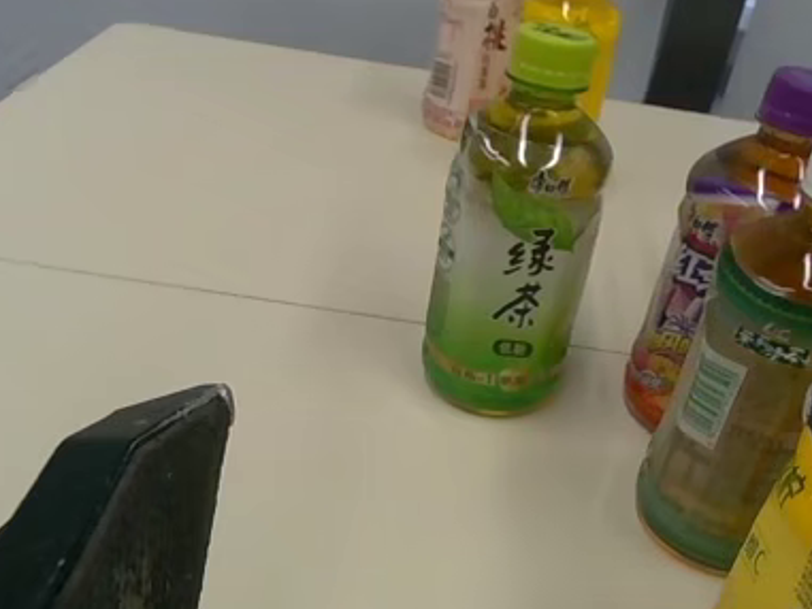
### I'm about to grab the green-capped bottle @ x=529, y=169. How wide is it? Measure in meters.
0.060

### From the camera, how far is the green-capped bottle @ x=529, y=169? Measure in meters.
0.297

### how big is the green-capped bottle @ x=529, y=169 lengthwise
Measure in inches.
6.2

